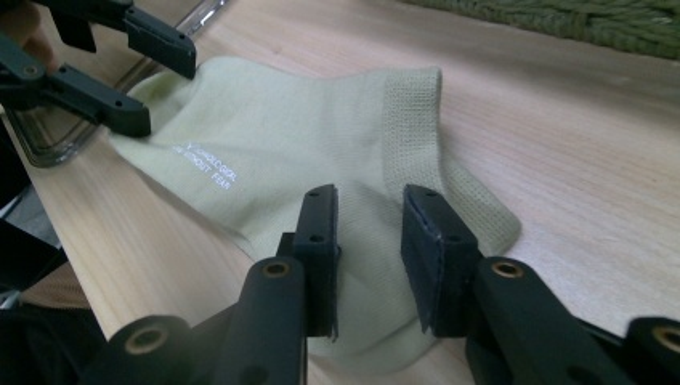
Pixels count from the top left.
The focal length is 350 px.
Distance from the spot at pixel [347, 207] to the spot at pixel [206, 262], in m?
0.07

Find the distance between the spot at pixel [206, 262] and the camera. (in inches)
6

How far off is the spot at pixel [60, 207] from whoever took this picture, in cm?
19

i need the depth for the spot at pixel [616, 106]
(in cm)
11

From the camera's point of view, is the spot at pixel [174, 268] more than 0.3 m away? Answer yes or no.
No.

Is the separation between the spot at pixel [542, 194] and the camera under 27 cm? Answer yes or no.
Yes.

